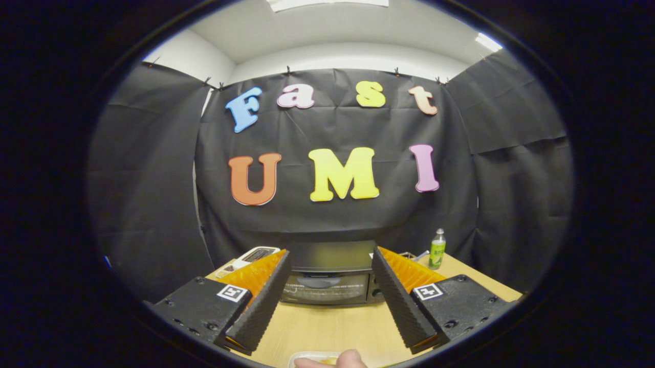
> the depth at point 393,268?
0.100 metres
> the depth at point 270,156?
0.788 metres
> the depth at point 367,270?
0.343 metres
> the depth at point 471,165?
0.760 metres
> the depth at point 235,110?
0.790 metres
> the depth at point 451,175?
0.778 metres
